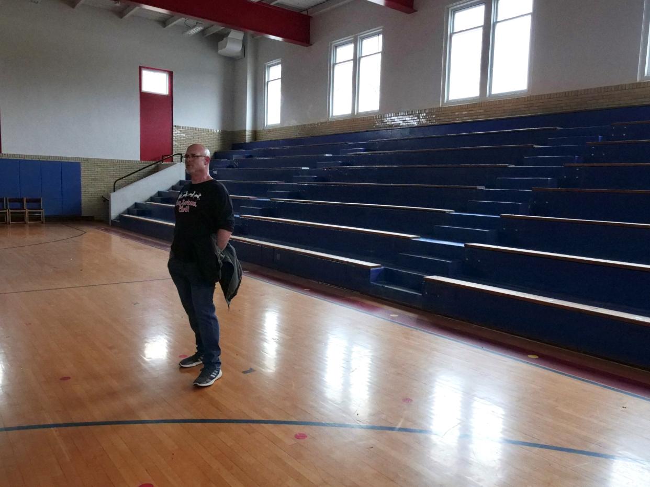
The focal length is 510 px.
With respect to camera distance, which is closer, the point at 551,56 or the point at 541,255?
the point at 541,255

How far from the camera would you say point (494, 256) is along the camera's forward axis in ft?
15.0

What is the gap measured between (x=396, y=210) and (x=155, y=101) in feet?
29.5

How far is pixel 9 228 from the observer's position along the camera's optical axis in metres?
10.2

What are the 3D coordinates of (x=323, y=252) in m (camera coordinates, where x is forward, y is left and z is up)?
(6.21, 0.02, -0.11)

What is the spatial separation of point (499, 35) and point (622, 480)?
7.80 meters

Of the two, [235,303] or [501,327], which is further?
[235,303]

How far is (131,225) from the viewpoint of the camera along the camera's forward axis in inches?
418

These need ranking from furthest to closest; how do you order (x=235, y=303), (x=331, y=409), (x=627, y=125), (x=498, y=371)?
(x=627, y=125) > (x=235, y=303) > (x=498, y=371) > (x=331, y=409)

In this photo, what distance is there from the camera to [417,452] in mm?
2145

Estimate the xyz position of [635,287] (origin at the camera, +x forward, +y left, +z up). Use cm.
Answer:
(370, -226, -32)

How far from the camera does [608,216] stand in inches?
184

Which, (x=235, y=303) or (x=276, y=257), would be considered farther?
(x=276, y=257)

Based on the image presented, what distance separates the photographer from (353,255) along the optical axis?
19.7 feet

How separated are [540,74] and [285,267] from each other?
4881 mm

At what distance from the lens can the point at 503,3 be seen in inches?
322

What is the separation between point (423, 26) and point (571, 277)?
22.2 ft

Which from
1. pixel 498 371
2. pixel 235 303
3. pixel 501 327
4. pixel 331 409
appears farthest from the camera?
pixel 235 303

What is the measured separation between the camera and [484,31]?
27.4 ft

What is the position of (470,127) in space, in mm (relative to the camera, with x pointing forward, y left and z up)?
(8242, -2356, 1881)

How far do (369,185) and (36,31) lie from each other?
8.73 meters

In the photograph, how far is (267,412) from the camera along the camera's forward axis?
2.51 metres

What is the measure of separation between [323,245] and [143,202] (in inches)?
268
